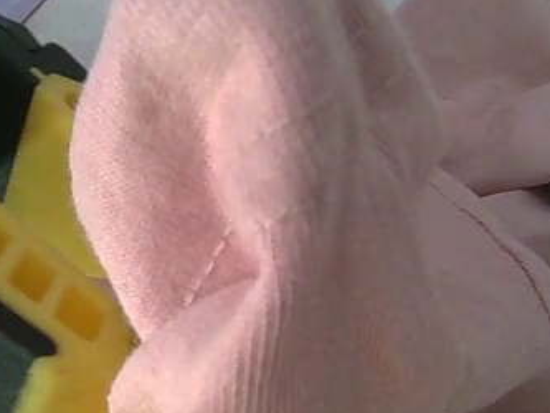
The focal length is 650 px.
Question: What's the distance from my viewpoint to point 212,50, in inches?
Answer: approx. 2.3 in

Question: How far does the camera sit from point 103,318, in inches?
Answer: approx. 4.7 in

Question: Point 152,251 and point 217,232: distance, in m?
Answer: approx. 0.007 m

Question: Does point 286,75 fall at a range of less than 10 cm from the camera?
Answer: yes

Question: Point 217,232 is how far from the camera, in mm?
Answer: approx. 65 mm

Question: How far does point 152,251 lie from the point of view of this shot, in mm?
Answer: approx. 65 mm

